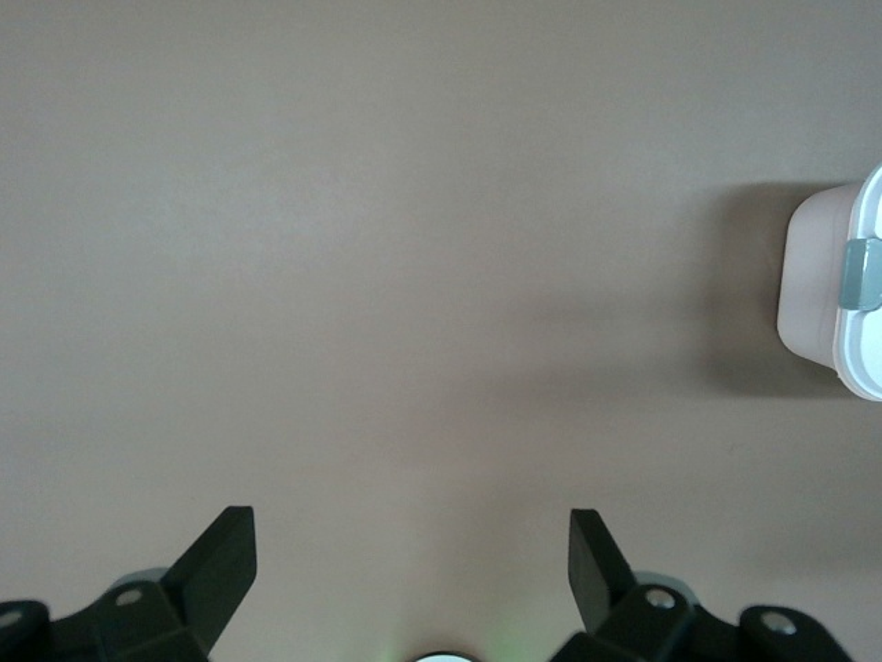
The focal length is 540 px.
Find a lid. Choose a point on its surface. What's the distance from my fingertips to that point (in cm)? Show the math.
Where the fingertips would meet: pixel (411, 539), depth: about 16.4 cm
Lid: pixel (859, 323), depth: about 49.6 cm
Forward = object depth - fingertip depth = 49.6 - 16.4 = 33.2 cm
Right of the fingertips: about 39.8 cm
Down from the fingertips: about -7.5 cm
Total distance = sqrt(forward^2 + right^2 + down^2) = sqrt(33.2^2 + 39.8^2 + (-7.5)^2) = 52.4 cm
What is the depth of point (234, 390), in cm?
65.0
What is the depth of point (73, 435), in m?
0.654
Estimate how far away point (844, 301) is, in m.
0.496
